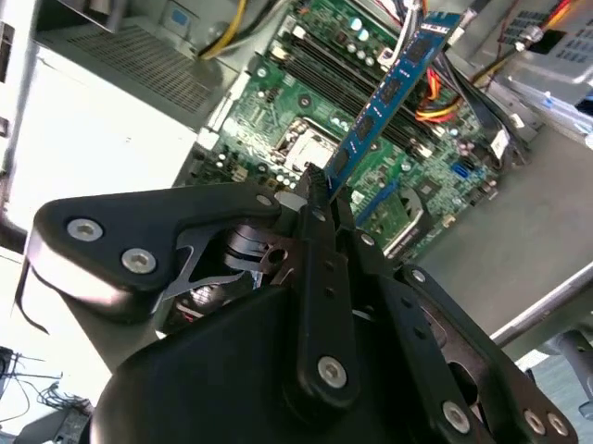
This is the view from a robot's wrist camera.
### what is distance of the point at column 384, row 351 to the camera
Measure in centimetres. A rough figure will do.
about 8 cm

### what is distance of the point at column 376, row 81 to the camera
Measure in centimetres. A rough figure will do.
about 30 cm

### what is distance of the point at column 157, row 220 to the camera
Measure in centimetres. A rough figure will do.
about 8 cm

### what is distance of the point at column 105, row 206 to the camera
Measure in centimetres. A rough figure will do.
about 8 cm

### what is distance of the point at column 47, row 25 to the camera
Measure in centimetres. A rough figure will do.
about 17 cm

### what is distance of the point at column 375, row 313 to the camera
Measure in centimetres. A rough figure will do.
about 9 cm

